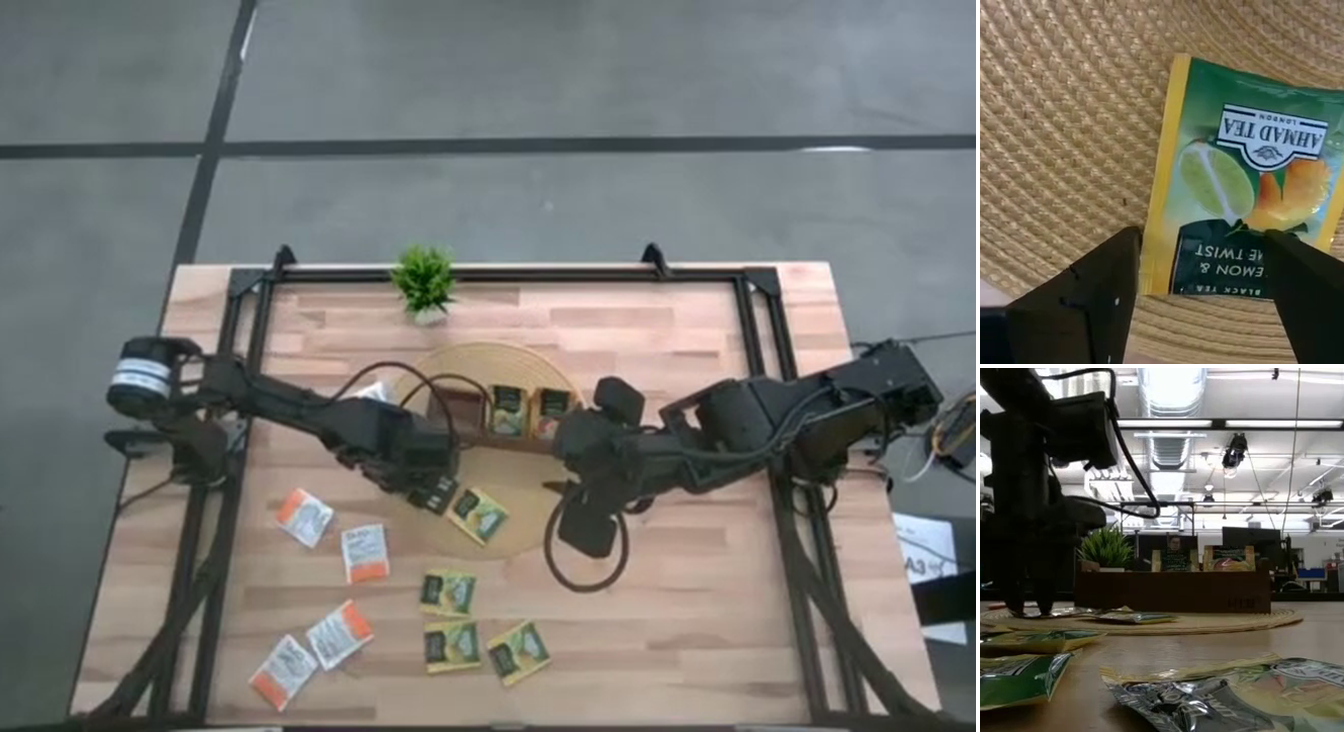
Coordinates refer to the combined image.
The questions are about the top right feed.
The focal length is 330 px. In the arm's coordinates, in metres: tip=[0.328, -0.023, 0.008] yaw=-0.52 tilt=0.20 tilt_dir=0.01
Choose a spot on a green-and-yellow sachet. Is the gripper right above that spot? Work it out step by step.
Green-and-yellow sachet: pixel (1253, 206)
Going straight down, the gripper lands at: (1204, 242)
Error right in the image ≈ 0.015 m
Error up in the image ≈ 0.013 m
Image right, in the arm's axes = (cos(yaw), sin(yaw)) = (cos(-0.52), sin(-0.52)) = (0.868, -0.497)
Image up, in the arm's axes = (-sin(yaw), cos(yaw)) = (0.497, 0.868)
Move = error right × image right + error up × image up = 0.015 × (0.868, -0.497) + 0.013 × (0.497, 0.868) = (0.019, 0.004) m
Goal = tip + move = (0.328, -0.023) + (0.019, 0.004) = (0.347, -0.019) m
Length of the move = √(0.019² + 0.004²) = 0.019 m
Lined up (within 0.02 m)? 0.019 < 0.02, so yes
